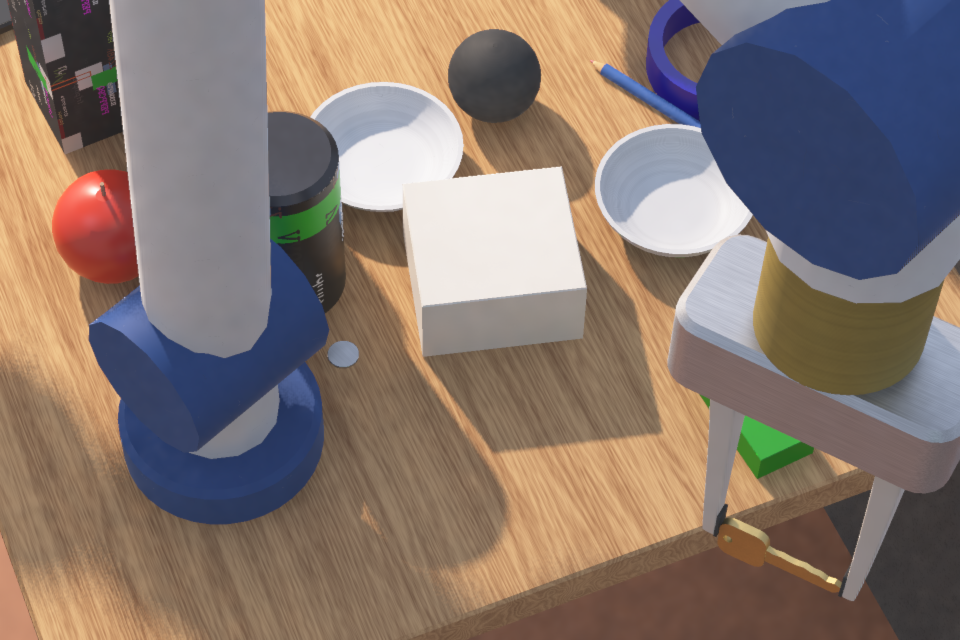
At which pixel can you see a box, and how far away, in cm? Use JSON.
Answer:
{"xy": [493, 261], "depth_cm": 137.4}

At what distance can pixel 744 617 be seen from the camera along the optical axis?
7.314 feet

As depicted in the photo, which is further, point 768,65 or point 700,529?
point 700,529

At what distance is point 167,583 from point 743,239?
0.545m

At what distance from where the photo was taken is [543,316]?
4.533 feet

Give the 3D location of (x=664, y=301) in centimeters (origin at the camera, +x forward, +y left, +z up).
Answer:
(142.2, -10.7, 1.1)

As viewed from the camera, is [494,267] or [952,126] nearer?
[952,126]

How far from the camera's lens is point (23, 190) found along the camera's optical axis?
146.2 cm

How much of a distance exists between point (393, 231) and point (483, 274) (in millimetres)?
100

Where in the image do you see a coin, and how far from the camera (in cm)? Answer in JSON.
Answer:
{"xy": [343, 354], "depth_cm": 139.7}

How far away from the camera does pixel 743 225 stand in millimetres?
1424

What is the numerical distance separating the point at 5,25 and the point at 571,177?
0.369m

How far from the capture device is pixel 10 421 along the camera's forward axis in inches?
53.99

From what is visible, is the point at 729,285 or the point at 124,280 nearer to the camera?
the point at 729,285

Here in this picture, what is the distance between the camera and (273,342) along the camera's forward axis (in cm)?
125.2

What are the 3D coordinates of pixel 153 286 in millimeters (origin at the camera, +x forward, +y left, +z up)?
(1195, 160, 16)

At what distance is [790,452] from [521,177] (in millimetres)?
222

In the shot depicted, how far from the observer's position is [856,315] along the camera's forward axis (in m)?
0.791

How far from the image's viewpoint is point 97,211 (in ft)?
4.527
